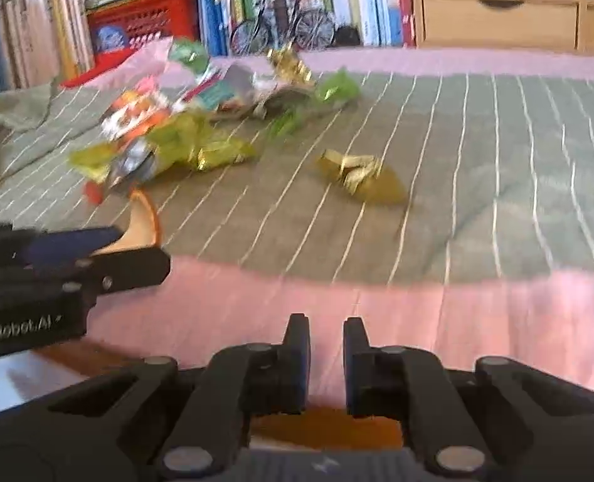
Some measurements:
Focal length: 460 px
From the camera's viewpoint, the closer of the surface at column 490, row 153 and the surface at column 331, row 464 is the surface at column 331, row 464.
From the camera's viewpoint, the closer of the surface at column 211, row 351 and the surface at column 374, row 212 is the surface at column 211, row 351.
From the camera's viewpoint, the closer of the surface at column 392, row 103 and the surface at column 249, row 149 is the surface at column 249, row 149.
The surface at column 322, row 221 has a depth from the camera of 29.1 cm.
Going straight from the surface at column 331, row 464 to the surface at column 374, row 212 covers 24.2 cm.
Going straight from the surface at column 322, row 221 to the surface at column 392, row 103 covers 20.6 cm.
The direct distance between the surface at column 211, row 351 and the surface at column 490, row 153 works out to 24.6 cm.
